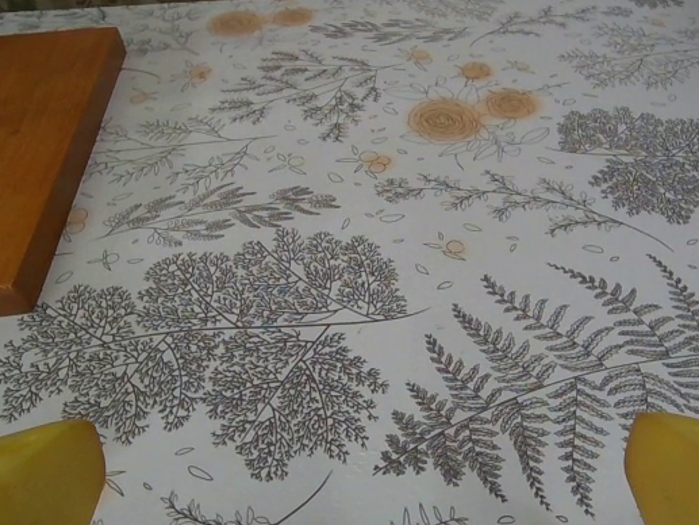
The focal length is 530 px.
Operator: how far away is point column 475, row 390 from the camera in this shot
Robot: 185 mm
Operator: What depth does the camera see point column 532, row 186 at?
Robot: 251 mm
Operator: I need the actual distance from point column 532, row 186 to point column 496, row 340, not the on-screen one.
Robot: 91 mm
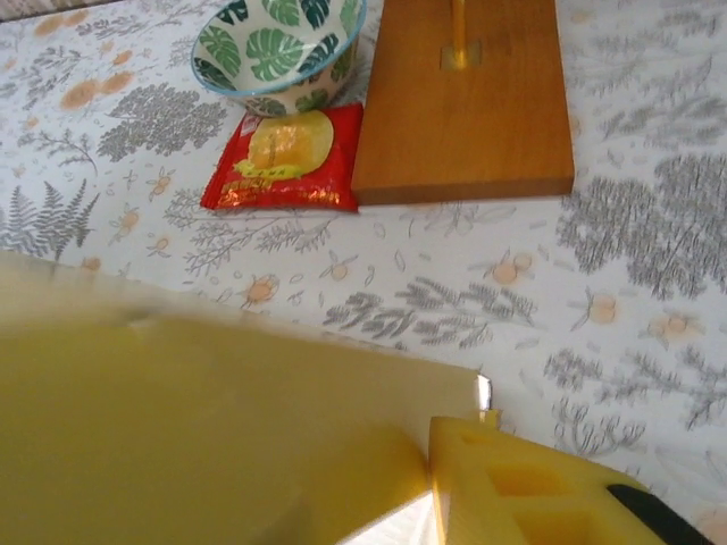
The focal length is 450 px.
Operator: how far away is point column 197, row 97 from the camera in this shot
Robot: 371 mm
Operator: What depth does the camera see point column 169, row 223 at?
Robot: 306 mm
Operator: I need the actual distance from point column 659, row 283 to point column 187, row 174, not the on-screen one.
Robot: 305 mm
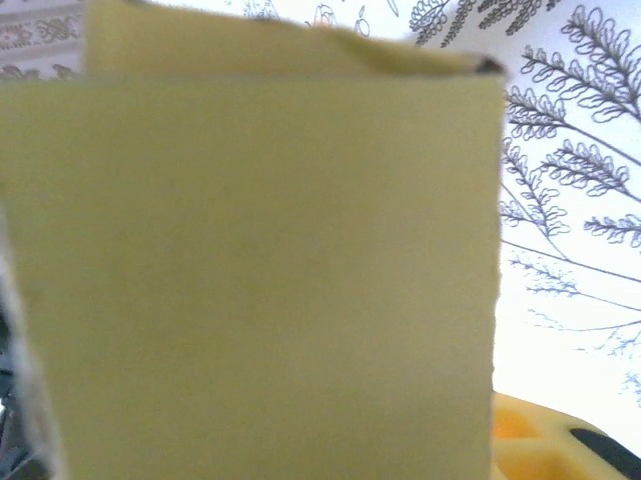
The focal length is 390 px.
Operator: how far away is point column 564, row 130 from the camera in this shot
Robot: 82 mm
Operator: What depth does the camera see point column 538, row 345 at?
Robot: 112 mm
Operator: I need the actual distance from point column 575, row 388 to point column 538, row 345, not the on-screen one.
Robot: 14 mm
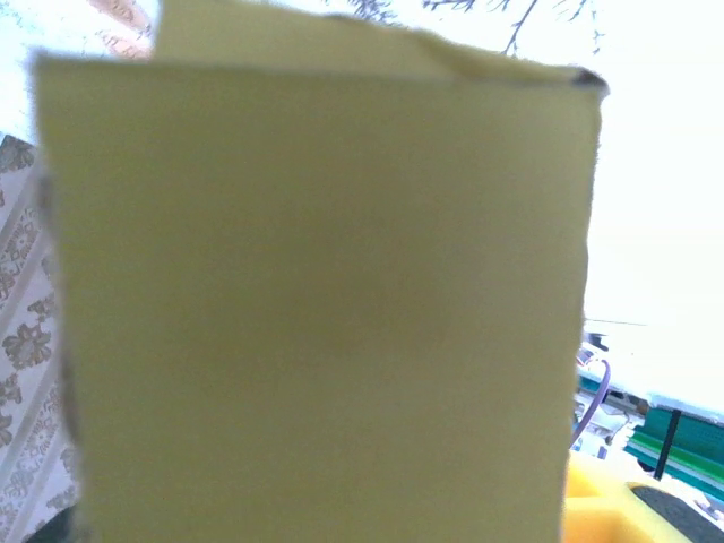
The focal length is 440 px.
Operator: how far away is point column 677, row 50 from the camera in this shot
Robot: 83 mm
Operator: What depth does the camera see point column 653, row 432 at?
Robot: 1282 mm
Operator: I need the actual distance from point column 690, row 60 to point column 625, row 195, not the on-screen one.
Robot: 65 mm
